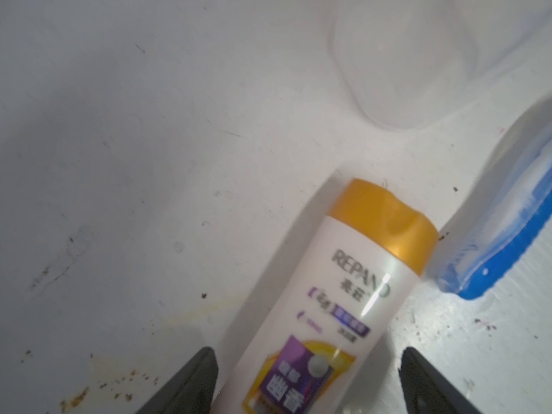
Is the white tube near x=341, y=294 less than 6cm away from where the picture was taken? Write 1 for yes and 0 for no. 0
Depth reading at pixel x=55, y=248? 11.8cm.
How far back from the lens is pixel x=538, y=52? 9.9cm.
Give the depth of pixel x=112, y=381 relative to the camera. 10.7cm.
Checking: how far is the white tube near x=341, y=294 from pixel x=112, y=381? 11.0cm.
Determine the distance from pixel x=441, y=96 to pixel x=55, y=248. 19.0cm.
